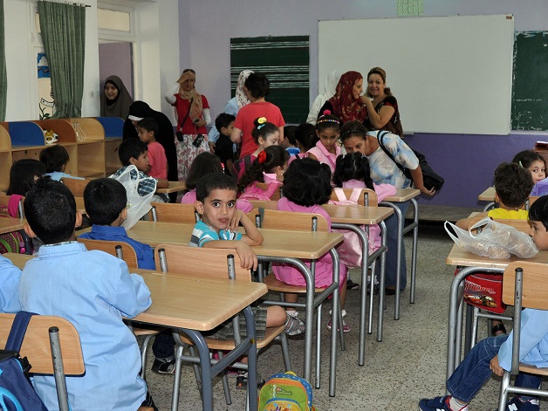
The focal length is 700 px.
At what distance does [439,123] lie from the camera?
25.4ft

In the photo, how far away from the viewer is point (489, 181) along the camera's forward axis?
7554mm

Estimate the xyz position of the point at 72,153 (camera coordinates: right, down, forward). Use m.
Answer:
(-1.95, -0.51, 6.94)

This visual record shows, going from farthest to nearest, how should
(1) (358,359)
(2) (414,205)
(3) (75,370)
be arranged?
(2) (414,205)
(1) (358,359)
(3) (75,370)

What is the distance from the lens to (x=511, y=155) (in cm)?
746

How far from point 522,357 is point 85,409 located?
138 cm

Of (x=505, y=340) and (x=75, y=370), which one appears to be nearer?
(x=75, y=370)

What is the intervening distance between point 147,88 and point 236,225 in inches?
236

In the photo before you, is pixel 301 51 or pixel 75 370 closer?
pixel 75 370

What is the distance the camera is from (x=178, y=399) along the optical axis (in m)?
2.88

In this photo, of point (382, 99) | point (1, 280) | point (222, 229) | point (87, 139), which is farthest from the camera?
point (87, 139)

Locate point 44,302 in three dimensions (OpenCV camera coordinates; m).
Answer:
(-0.63, 0.27, 1.96)

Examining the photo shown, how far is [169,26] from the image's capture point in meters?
8.80

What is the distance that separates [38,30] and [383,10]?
3655 mm

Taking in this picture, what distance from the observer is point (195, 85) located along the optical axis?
29.6 ft

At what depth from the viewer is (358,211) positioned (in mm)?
3751

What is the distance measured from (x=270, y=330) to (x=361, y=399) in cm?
69

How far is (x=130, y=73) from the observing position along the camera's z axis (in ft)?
28.8

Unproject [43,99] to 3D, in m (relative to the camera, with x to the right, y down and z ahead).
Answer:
(-2.26, -1.04, 7.03)

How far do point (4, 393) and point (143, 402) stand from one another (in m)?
0.59

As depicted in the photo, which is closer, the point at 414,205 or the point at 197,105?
the point at 414,205

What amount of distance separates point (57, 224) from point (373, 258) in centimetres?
203

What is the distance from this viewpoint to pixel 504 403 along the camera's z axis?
2309 millimetres
